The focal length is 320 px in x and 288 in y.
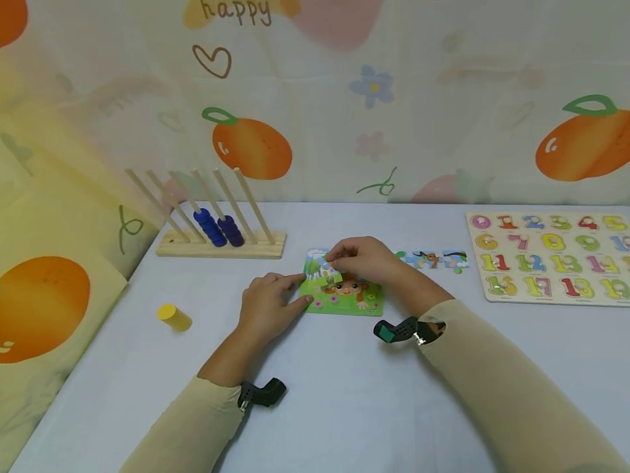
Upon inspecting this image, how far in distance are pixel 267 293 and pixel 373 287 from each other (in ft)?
0.60

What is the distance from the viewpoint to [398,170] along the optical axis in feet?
2.01

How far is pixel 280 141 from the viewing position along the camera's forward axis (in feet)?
1.96

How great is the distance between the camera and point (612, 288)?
0.48 meters

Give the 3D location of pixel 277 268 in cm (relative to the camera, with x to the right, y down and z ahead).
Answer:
(-7.1, 6.9, 61.3)

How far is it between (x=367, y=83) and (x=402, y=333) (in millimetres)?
411

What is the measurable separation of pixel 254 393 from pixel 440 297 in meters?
0.29

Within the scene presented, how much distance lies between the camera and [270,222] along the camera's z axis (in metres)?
0.72

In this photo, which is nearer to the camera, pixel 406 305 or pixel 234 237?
pixel 406 305

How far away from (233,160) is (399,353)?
0.50m

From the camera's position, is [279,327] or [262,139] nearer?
[279,327]

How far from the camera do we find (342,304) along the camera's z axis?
0.54 m

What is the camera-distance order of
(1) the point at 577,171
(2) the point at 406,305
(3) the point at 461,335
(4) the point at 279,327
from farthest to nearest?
(1) the point at 577,171, (4) the point at 279,327, (2) the point at 406,305, (3) the point at 461,335

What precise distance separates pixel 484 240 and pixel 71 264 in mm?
702

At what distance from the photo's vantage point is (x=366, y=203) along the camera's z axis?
0.70 m

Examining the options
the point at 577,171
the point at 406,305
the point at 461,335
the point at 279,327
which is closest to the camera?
the point at 461,335

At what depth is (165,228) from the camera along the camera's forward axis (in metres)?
0.73

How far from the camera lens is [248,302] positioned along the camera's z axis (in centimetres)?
53.0

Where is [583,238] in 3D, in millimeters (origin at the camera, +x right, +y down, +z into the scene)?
(497, 5, 553)

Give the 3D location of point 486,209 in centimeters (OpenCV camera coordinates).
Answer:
(36.1, -6.4, 64.3)

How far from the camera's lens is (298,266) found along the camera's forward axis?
608mm

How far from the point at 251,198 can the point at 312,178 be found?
0.566 feet
